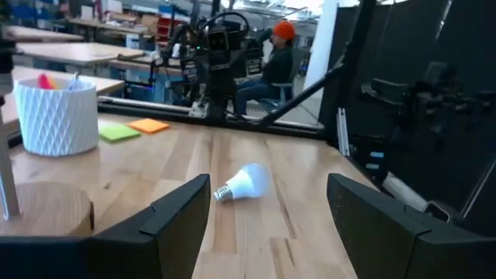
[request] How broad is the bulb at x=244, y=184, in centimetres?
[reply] I'd estimate 4.8 cm.
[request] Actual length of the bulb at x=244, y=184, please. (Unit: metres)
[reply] That's around 0.075 m.
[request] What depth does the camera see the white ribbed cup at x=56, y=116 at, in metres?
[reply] The white ribbed cup at x=56, y=116 sits about 0.424 m away.
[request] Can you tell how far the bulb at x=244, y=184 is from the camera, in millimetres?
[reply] That's 396 mm.
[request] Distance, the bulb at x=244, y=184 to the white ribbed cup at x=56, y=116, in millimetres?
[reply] approx 340 mm
